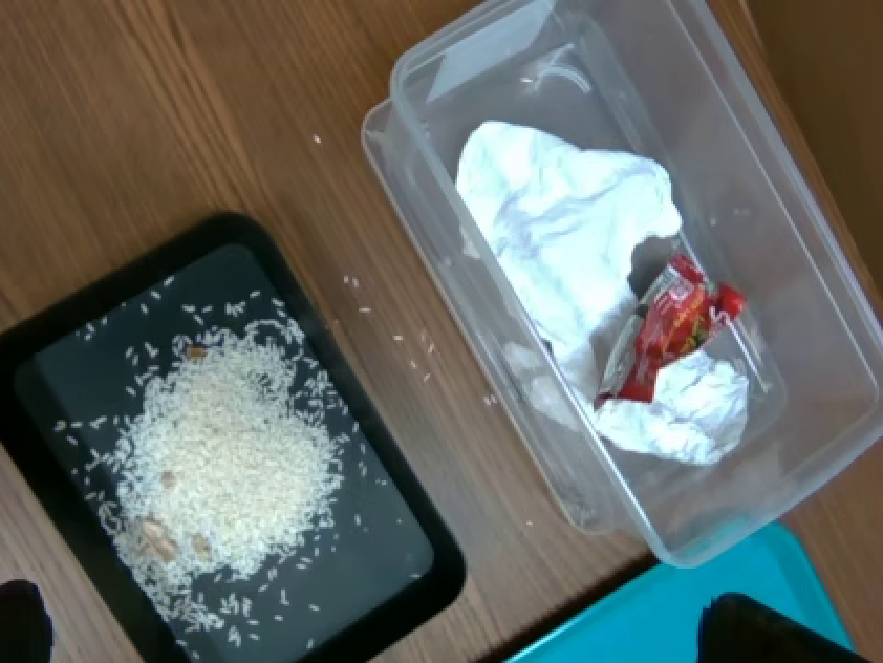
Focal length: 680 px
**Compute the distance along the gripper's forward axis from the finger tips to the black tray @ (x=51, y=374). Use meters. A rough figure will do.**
0.30 meters.

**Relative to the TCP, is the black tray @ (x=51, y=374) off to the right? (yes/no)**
No.

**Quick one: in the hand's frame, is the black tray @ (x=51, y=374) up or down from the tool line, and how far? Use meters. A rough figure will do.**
Down 0.10 meters.

